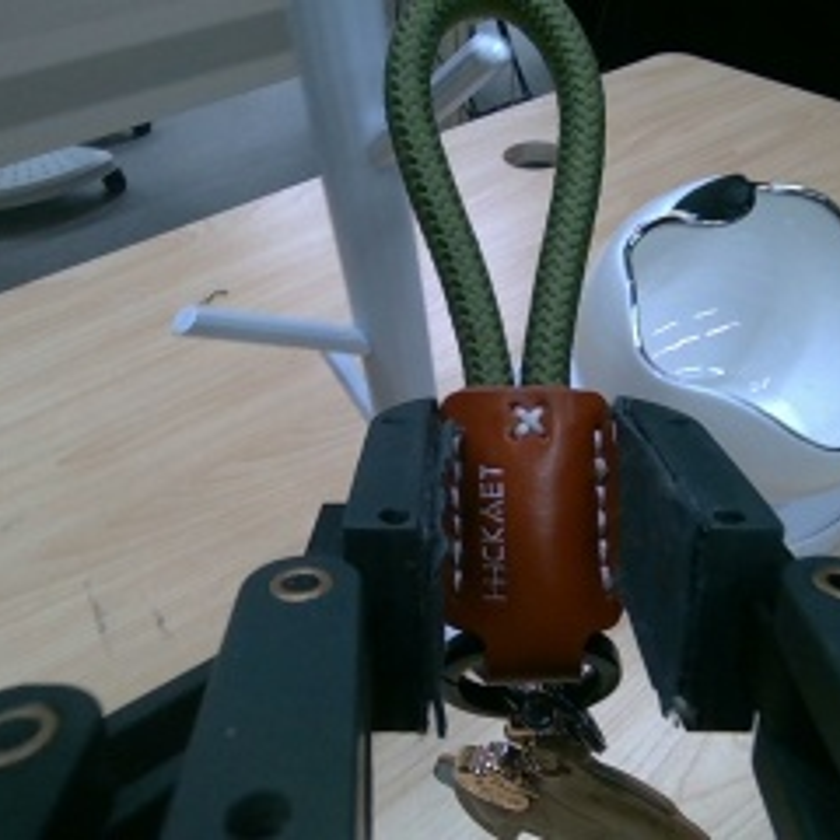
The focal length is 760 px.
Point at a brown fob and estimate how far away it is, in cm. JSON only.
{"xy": [530, 477], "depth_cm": 9.8}
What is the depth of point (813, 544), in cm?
29.6
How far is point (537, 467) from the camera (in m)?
0.10
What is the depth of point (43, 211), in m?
1.72
